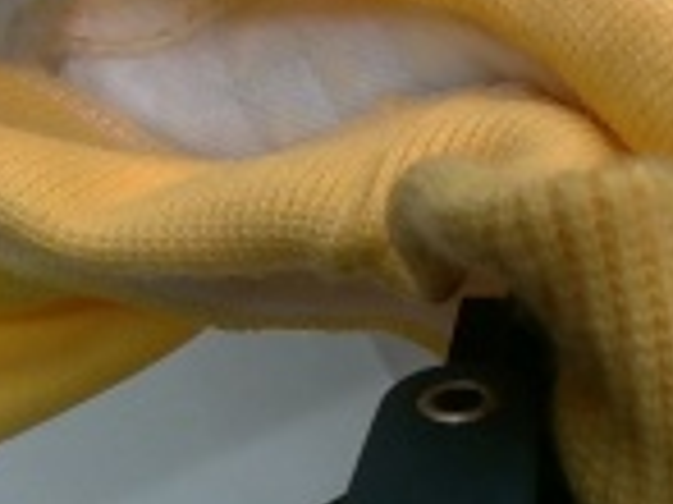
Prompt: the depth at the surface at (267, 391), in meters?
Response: 0.315 m

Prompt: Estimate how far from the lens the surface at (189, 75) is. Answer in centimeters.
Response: 9.9 cm

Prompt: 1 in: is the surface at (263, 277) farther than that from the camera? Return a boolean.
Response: true

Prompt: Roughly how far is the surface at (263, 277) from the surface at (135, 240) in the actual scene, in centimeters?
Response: 1.1 cm

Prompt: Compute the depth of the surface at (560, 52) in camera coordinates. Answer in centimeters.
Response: 7.7 cm

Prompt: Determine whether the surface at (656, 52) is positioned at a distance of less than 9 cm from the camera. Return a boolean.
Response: true

